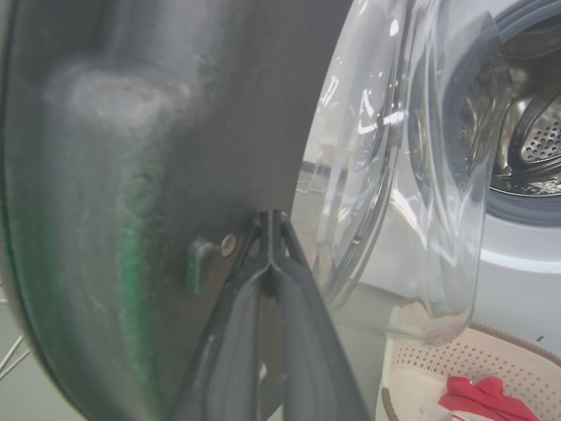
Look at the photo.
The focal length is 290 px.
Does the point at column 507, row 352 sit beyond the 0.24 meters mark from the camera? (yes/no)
yes
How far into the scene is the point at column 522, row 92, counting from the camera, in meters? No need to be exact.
~0.67 meters
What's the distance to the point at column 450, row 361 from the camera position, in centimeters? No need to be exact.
~55 centimeters
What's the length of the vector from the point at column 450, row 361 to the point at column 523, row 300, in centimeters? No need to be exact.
~18 centimeters
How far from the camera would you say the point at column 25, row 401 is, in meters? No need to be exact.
~0.52 meters
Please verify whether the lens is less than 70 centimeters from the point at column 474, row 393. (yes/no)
yes
